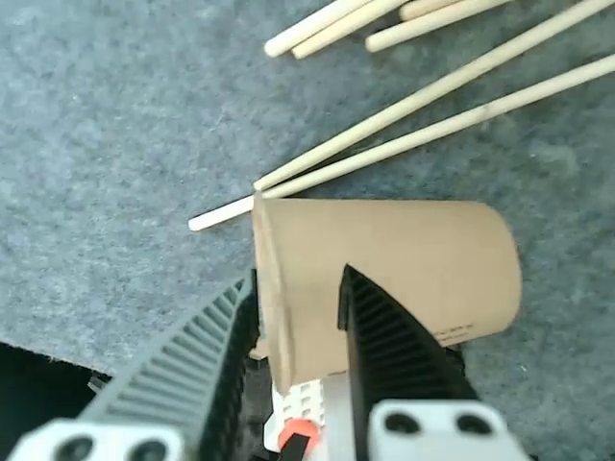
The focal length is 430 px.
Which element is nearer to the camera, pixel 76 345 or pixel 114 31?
pixel 114 31

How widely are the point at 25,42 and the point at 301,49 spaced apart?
0.314 ft

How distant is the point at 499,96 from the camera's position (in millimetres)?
166

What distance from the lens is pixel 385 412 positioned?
3.02 inches

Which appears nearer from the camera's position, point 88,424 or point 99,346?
point 88,424

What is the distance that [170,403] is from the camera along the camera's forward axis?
0.274ft

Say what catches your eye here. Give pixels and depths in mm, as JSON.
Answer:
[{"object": "light wooden chopsticks", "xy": [432, 94], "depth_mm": 161}]

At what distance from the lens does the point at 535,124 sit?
172 millimetres

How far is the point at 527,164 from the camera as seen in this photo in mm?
180

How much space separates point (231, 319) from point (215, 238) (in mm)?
88

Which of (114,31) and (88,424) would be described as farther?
(114,31)

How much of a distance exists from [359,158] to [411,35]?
0.05 meters

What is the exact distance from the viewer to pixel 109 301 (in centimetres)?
20.5

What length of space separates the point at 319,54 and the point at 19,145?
12.0 cm

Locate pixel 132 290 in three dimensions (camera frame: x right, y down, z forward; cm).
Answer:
(-8.1, 2.6, 20.3)

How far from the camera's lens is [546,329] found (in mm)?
227

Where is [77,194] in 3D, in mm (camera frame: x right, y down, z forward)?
(-94, -16, 178)

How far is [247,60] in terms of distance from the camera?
15.7 centimetres
